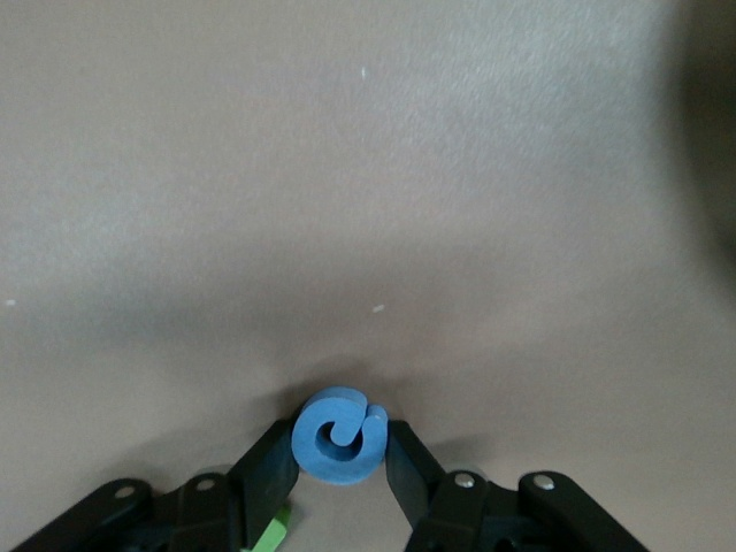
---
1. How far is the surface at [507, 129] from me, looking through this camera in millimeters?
Around 133 millimetres
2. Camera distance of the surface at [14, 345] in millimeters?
Around 150 millimetres
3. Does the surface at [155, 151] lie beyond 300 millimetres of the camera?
No
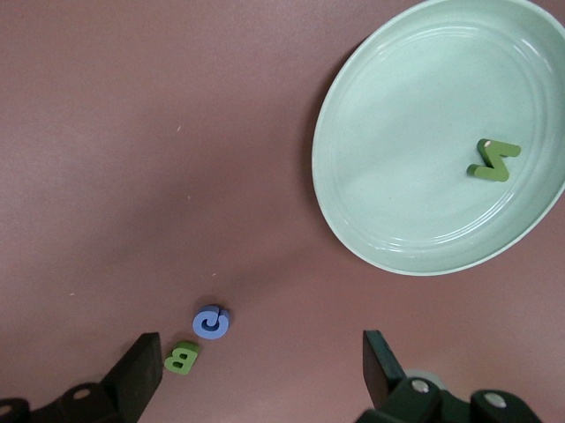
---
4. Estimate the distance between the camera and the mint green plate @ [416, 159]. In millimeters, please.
Around 263 millimetres
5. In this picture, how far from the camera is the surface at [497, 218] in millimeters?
Around 279 millimetres
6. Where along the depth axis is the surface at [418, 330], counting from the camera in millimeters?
Around 332 millimetres
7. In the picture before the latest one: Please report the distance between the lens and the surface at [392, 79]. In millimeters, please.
Around 132 millimetres
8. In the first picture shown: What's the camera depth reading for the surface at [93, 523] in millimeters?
Around 97 millimetres
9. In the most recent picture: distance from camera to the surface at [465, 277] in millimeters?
Around 312 millimetres
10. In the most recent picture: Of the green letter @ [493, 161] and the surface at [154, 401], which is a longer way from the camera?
The surface at [154, 401]
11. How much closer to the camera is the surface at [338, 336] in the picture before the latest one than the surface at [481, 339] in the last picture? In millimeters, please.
197 millimetres
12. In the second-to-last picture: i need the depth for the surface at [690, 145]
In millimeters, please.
Around 131 millimetres
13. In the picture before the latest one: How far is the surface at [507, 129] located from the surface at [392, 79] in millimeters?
Around 37 millimetres
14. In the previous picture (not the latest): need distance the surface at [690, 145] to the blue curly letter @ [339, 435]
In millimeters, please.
Around 139 millimetres
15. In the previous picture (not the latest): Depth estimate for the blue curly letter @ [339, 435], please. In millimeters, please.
Around 144 millimetres
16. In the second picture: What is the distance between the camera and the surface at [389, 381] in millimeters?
Around 112 millimetres
